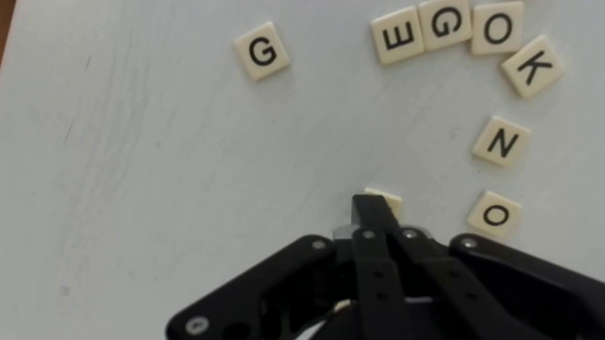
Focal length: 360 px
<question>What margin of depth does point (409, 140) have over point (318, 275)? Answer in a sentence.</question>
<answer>That's about 4.8 centimetres.</answer>
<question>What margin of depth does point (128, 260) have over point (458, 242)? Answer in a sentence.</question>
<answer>That's about 8.1 centimetres.</answer>
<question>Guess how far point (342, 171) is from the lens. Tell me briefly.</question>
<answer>About 17.3 centimetres.</answer>
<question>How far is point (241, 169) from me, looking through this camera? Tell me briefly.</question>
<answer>Roughly 17.7 centimetres.</answer>
